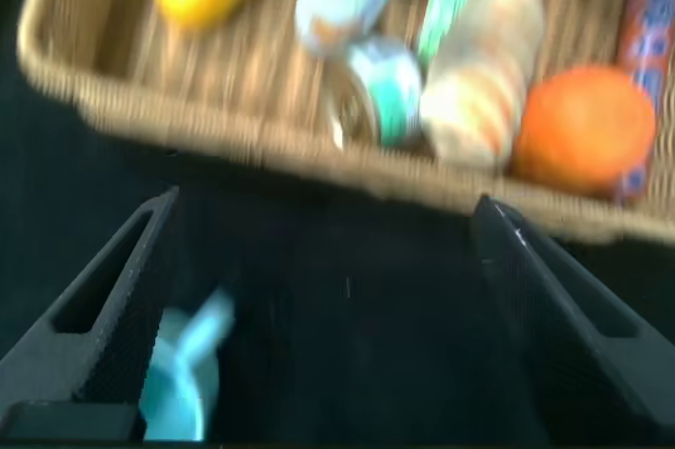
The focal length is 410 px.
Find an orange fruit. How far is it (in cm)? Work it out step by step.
Location: (587, 133)
Edges: (525, 111), (652, 146)
Size in pixels = √((652 - 525)² + (146 - 111)²) = 132 px
True size ≈ 7.3 cm
Depth = focal length · true size / size in pixels = 410 · 7.3 / 132 = 22.7 cm
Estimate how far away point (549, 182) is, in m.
0.248
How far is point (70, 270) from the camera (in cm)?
26.5
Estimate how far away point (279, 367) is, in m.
0.273
